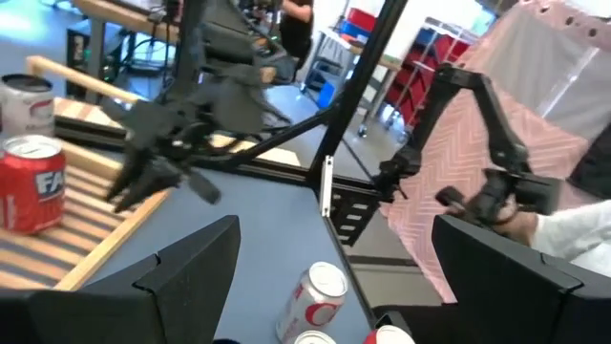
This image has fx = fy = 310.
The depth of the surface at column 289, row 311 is 370 mm.
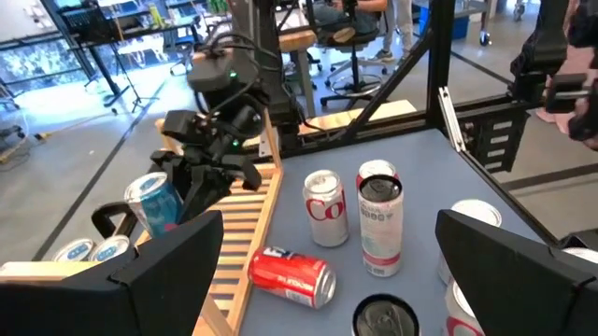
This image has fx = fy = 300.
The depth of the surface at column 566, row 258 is 68 mm.
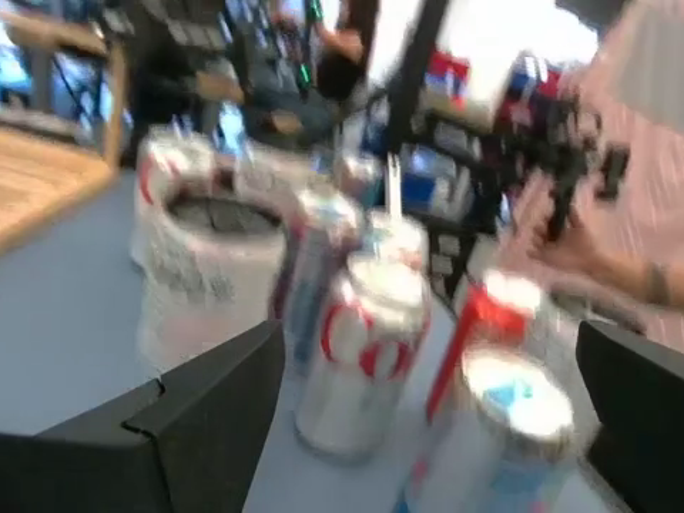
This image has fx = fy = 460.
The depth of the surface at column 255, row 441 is 91 mm.
